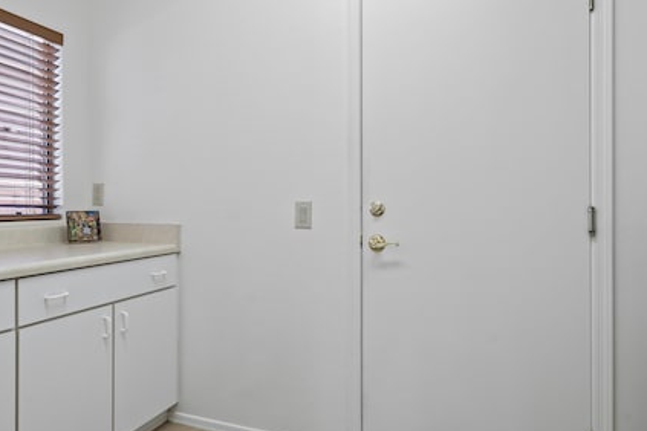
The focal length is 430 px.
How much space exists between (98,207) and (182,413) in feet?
3.91

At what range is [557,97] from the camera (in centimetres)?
161

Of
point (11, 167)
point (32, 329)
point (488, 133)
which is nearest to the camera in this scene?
point (32, 329)

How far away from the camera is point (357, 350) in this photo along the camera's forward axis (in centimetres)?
187

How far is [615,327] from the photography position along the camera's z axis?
158cm

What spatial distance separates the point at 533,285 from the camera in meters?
1.66

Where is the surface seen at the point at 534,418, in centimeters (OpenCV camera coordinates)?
(76, 73, 167)

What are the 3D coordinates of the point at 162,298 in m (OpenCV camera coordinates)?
(-0.77, 0.39, 2.02)

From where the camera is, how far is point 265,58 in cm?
197

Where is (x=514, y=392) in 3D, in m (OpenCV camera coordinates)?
(0.70, 0.65, 1.69)

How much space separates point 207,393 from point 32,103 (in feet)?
5.59

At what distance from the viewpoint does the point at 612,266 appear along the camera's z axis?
158 cm

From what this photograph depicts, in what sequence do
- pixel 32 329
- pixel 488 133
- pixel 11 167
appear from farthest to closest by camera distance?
pixel 11 167, pixel 488 133, pixel 32 329

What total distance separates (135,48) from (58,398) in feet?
5.60

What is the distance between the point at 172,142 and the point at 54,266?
910 mm

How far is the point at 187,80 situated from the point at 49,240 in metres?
1.08

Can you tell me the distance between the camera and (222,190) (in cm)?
206

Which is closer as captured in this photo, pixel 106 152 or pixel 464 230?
pixel 464 230

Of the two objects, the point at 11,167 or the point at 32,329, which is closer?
the point at 32,329

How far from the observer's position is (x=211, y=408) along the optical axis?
82.8 inches

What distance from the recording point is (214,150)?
207 cm

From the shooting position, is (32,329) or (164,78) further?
(164,78)

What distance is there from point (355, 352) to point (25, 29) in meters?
2.17
